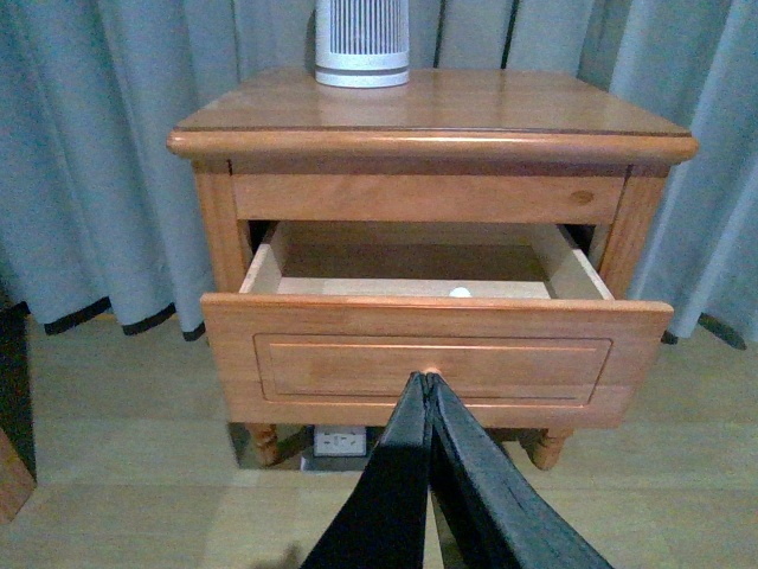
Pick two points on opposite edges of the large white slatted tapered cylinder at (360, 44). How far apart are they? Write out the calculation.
Actual size ≈ 12.1 cm
Edge pixels: (314, 44), (409, 44)
Size in pixels = 409 - 314 = 95 px
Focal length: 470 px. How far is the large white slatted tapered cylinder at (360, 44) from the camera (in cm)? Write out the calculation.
Distance = focal length * actual size / size in pixels = 470 * 12.1 / 95 = 59.9 cm
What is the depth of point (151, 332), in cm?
95.1
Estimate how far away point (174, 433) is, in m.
0.742
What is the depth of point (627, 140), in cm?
41.2
